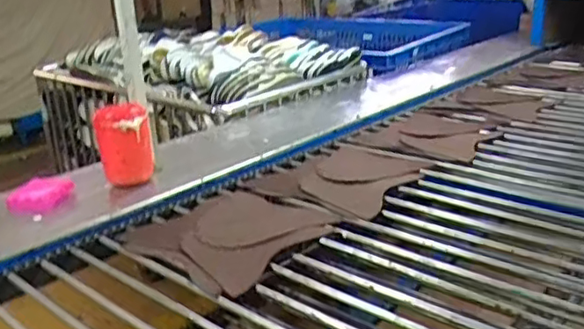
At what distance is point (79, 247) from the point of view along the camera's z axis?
43.03 inches

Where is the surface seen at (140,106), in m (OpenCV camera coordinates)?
(-0.326, -0.124, 1.316)

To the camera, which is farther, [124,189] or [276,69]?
[276,69]

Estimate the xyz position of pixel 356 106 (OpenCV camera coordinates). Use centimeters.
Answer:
(18.9, -16.9, 179.4)

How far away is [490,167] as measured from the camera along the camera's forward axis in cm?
134.5

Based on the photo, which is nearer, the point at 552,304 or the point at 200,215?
the point at 552,304

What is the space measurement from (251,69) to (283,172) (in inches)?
24.67

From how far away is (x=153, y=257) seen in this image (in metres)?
1.026

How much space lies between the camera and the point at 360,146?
59.05 inches

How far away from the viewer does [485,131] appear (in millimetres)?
1553

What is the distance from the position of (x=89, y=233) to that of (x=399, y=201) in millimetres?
594

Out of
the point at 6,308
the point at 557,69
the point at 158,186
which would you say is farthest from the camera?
the point at 557,69

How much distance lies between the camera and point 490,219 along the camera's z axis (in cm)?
110.9

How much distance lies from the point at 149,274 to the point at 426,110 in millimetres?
1090

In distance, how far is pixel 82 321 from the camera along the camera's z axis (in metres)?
0.876

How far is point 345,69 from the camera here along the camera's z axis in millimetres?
2099

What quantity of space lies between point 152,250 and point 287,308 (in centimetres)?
28.8

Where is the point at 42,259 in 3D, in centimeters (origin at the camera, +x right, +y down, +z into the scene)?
(-43.0, 16.4, 105.6)

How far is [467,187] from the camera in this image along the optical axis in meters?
1.251

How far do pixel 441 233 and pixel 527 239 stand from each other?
0.138 meters

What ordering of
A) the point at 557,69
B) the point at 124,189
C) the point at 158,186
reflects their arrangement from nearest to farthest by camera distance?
1. the point at 124,189
2. the point at 158,186
3. the point at 557,69

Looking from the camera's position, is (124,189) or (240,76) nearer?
(124,189)

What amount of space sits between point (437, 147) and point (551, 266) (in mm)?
577
